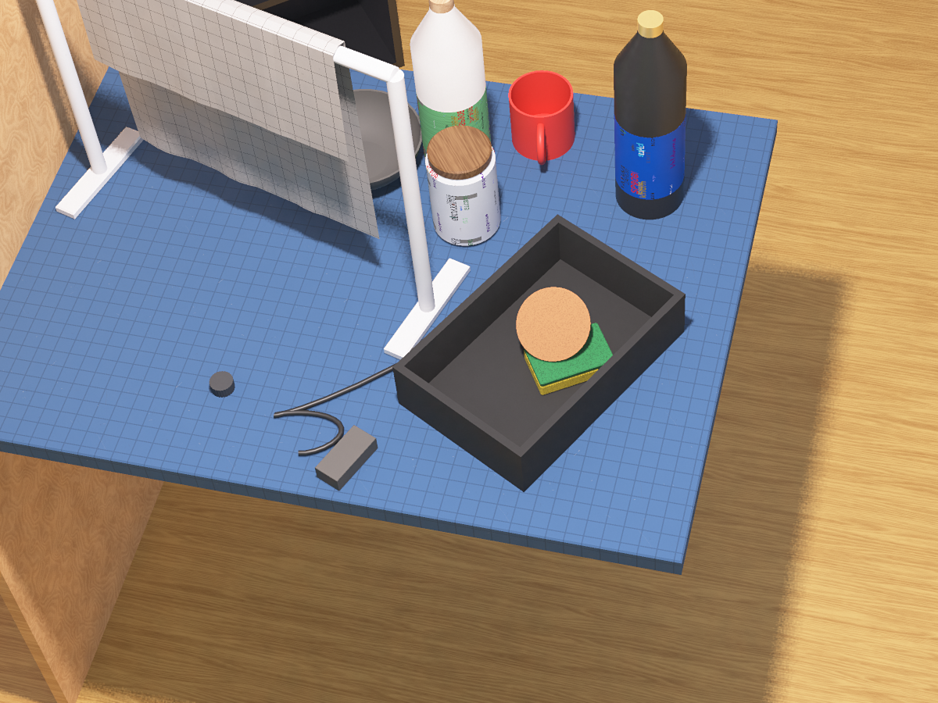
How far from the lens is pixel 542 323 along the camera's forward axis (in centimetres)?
239.3

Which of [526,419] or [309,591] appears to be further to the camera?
[309,591]

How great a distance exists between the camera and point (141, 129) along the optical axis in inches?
100.53

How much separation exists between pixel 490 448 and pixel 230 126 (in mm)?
515

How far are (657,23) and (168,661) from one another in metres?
1.331

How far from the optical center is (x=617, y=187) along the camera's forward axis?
2.543 meters

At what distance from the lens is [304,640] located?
3075 millimetres

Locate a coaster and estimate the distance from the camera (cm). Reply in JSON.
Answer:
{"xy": [553, 324], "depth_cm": 239.0}

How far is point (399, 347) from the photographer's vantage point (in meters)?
2.439

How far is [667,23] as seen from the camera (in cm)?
381.1

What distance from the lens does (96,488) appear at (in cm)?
298.4

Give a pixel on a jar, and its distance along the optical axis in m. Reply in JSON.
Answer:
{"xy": [463, 185], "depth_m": 2.441}

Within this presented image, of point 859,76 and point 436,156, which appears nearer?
point 436,156

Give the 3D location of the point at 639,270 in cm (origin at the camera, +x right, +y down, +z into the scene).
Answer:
(20.5, -9.8, 240.3)

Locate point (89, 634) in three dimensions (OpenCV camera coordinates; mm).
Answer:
(-581, 434, 3051)

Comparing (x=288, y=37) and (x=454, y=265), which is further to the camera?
(x=454, y=265)

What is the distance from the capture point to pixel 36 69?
8.376ft

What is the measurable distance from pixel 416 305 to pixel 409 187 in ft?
0.776

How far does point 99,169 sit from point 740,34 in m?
1.564
